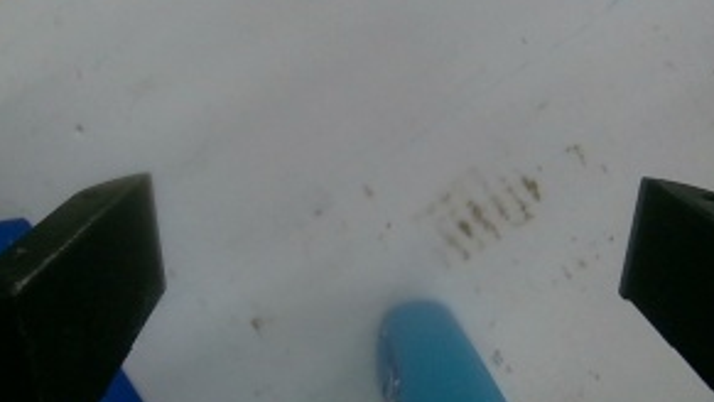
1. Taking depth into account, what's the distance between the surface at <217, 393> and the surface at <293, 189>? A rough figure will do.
Roughly 0.13 meters.
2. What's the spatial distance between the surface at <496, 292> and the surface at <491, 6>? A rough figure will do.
Roughly 0.17 meters.
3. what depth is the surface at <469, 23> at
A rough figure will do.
Roughly 0.30 meters.
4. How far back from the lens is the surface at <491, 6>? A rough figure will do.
Roughly 0.30 meters.
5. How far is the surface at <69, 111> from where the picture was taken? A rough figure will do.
Roughly 0.31 meters.
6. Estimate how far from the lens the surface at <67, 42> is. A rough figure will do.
Roughly 0.30 meters.
